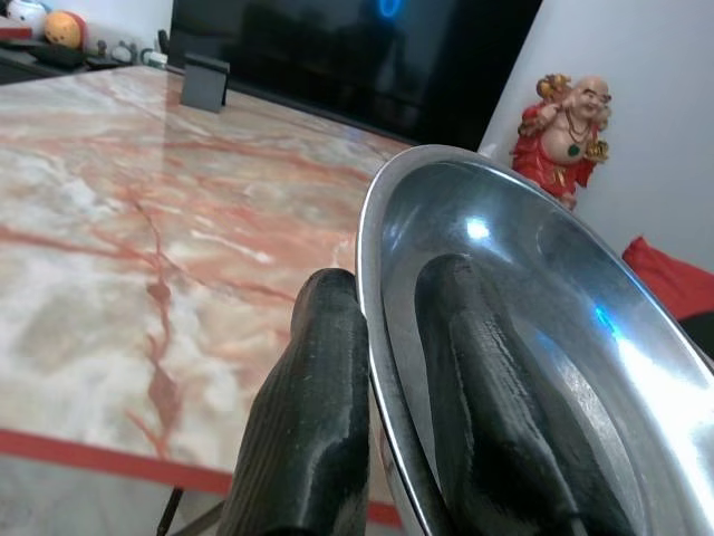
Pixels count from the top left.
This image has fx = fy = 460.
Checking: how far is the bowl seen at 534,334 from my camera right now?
~191 millimetres
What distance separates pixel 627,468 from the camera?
~166 millimetres
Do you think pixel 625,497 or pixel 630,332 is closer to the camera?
pixel 625,497
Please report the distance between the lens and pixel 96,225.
~352 millimetres
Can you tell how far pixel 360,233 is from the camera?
~102 millimetres
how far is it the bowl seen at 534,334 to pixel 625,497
~65 millimetres
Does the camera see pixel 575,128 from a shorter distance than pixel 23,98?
no
